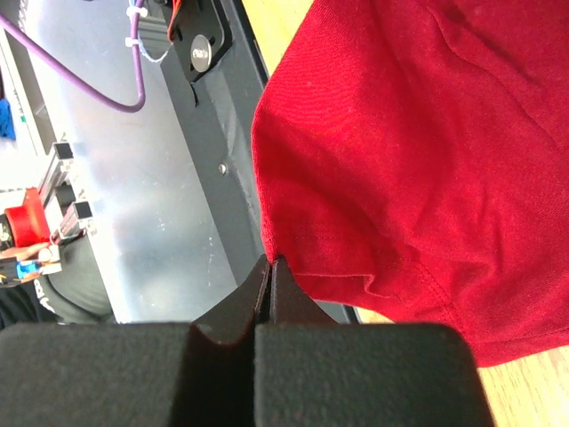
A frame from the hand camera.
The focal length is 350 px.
**Checking: how far is the red shirt at (400, 133) from my camera right now?
a) 32cm
b) 17cm
c) 109cm
d) 59cm**
b

**Please tell me the depth of the spot at (485, 372) as seen from the camera.
a) 34cm
b) 20cm
c) 11cm
d) 60cm**
b

**Give the depth of the spot at (336, 247) relative to the camera.
a) 78cm
b) 36cm
c) 17cm**
c

**In this picture, how far from the camera is the spot at (154, 242)?
a) 182cm
b) 93cm
c) 24cm
d) 47cm**
d

**From this vantage point, how far off is the spot at (229, 244)?
a) 35cm
b) 49cm**
a

**Between the spot at (555, 293) and the spot at (207, 286), which is at greater depth?
a) the spot at (207, 286)
b) the spot at (555, 293)**
a

**Measure the straight-line distance from the spot at (373, 259) to the red shirt at (400, 133).
a) 7cm
b) 11cm**
a

**How far off is the spot at (373, 259) from whoever took this picture?
a) 19cm
b) 2cm
c) 5cm
d) 10cm**
a

